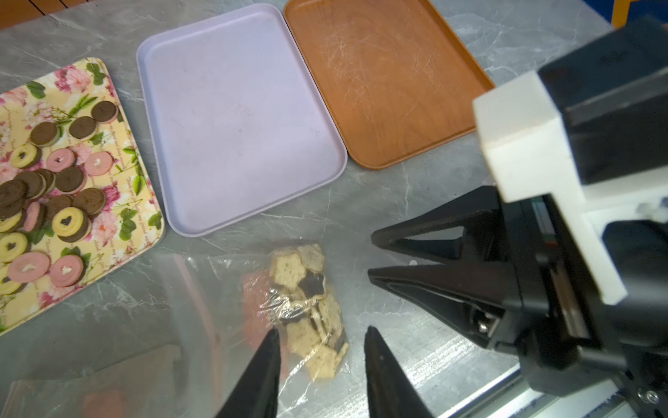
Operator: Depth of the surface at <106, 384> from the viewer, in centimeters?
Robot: The camera is 23.3 centimeters from the surface at <106, 384>.
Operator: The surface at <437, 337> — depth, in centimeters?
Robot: 26.0 centimeters.
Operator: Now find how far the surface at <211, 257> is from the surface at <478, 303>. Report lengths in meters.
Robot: They're about 0.256 meters apart.
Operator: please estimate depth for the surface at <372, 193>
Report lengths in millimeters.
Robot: Depth: 302 millimeters.
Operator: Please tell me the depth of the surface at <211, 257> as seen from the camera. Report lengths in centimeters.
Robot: Looks like 27.3 centimeters.
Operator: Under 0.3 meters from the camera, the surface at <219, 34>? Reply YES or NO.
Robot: NO
